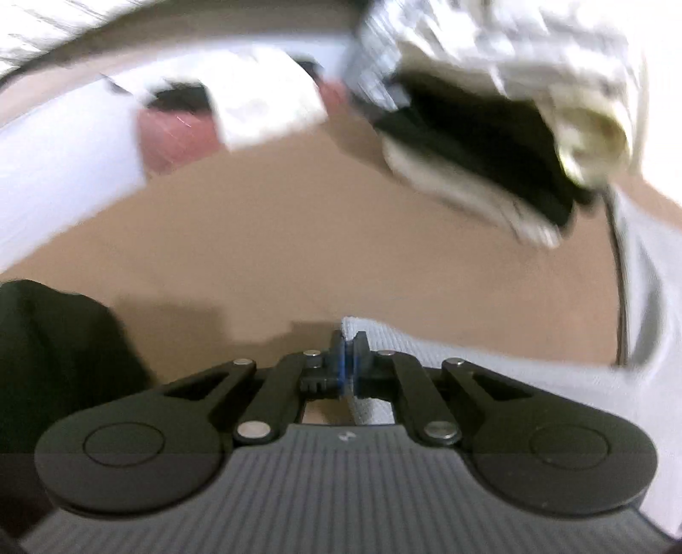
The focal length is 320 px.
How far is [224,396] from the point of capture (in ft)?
0.24

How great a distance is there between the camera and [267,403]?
0.07 m

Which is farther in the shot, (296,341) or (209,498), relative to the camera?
(296,341)

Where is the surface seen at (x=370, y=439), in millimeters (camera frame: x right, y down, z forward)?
(6, 34, 61)

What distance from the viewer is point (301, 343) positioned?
7.34 inches

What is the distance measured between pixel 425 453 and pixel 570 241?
0.34 metres

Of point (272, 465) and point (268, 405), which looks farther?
point (268, 405)

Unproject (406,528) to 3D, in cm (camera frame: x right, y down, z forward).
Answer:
(1.0, 3.9, 3.8)

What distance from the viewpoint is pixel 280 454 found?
5.6cm

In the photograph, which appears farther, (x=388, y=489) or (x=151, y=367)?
(x=151, y=367)

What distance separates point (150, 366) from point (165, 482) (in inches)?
5.98

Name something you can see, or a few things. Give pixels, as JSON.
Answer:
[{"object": "brown table", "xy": [298, 238]}]

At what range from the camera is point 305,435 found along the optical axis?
6.2 centimetres

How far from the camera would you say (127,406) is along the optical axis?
6.1cm

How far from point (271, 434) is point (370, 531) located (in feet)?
0.10

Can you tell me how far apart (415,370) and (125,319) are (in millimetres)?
199

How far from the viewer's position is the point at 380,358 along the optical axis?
0.11 m

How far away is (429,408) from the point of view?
7.1cm
